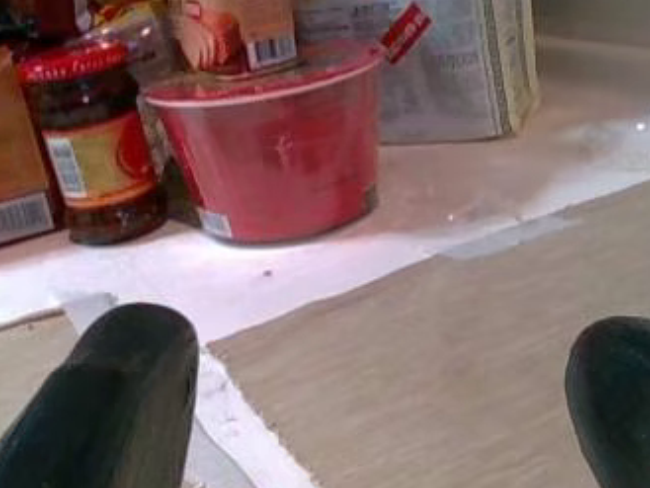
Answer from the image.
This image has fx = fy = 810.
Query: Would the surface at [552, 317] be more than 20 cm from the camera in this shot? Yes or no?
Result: yes
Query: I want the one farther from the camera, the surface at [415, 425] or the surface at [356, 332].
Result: Checking the surface at [415, 425] against the surface at [356, 332], the farther from the camera turns out to be the surface at [356, 332].
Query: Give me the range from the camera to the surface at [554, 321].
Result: The photo places the surface at [554, 321] at a depth of 31.4 cm.
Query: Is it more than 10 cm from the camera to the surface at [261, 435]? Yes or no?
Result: yes
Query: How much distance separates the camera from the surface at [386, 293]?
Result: In camera coordinates, the surface at [386, 293] has a depth of 36.0 cm.
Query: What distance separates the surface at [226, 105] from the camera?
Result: From where the picture was taken, the surface at [226, 105] is about 39.4 cm away.
